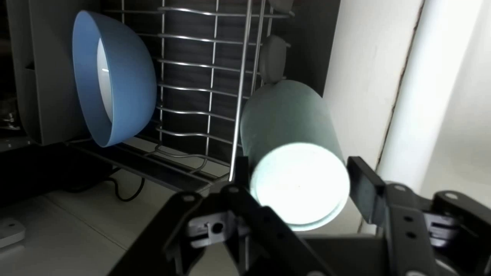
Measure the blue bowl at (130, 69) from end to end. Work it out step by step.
True size ≈ 15.9 cm
Edges: (106, 16), (125, 139)
Apparent size = sqrt((125 - 106)^2 + (139 - 16)^2) = 124 px
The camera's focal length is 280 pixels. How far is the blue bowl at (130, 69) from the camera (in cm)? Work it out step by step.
Depth = focal length * true size / apparent size = 280 * 15.9 / 124 = 35.9 cm
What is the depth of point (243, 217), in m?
0.097
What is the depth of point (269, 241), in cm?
8.5
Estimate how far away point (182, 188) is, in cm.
36.2
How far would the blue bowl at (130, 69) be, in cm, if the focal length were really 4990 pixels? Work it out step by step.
Depth = focal length * true size / apparent size = 4990 * 15.9 / 124 = 639.8 cm
